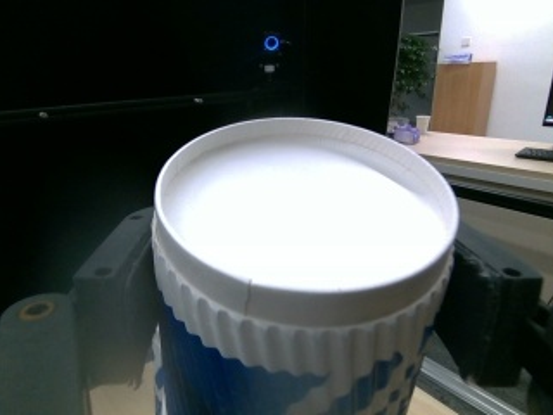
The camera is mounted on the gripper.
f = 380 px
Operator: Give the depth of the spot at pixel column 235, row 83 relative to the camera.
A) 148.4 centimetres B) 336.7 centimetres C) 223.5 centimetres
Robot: A
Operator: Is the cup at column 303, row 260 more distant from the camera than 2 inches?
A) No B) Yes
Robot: B
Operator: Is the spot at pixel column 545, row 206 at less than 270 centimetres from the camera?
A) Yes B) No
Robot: A
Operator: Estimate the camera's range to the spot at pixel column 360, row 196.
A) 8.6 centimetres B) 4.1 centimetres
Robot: A
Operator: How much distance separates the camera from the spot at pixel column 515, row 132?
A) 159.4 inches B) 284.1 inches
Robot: A
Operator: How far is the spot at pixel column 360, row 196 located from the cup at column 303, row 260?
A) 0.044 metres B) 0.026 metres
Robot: B
